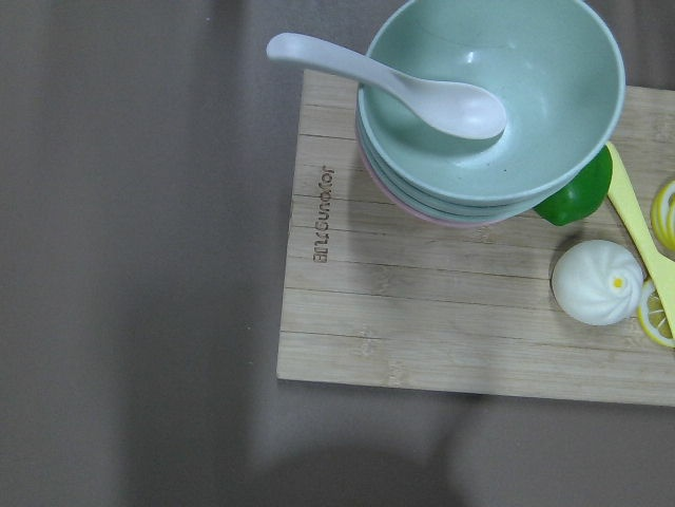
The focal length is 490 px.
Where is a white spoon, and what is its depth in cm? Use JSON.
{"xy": [462, 110], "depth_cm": 29.9}
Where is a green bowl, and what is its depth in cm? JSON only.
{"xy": [544, 55], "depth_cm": 28.8}
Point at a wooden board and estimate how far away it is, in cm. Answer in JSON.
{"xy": [416, 303], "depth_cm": 35.4}
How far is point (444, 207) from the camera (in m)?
0.264
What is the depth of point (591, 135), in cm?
25.4
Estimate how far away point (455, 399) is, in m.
0.358
